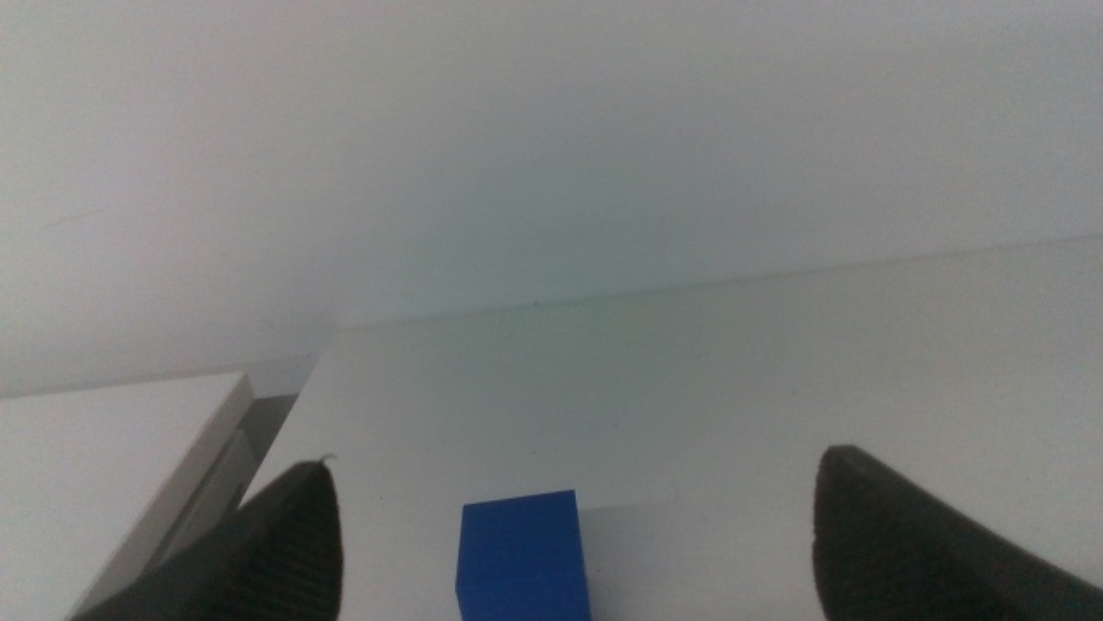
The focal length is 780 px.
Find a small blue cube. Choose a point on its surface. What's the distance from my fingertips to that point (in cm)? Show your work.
Where the fingertips would meet: at (584, 502), depth ≈ 11.9 cm
Small blue cube: at (523, 568), depth ≈ 30.6 cm
Ahead = object depth - fingertip depth = 30.6 - 11.9 = 18.7 cm
Right of the fingertips ≈ -1.8 cm
Down from the fingertips ≈ 7.1 cm
Total distance = √(ahead² + right² + down²) = √(18.7² + (-1.8)² + 7.1²) = 20.1 cm
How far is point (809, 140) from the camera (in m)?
0.59
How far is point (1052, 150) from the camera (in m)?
0.60
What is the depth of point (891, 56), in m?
0.56
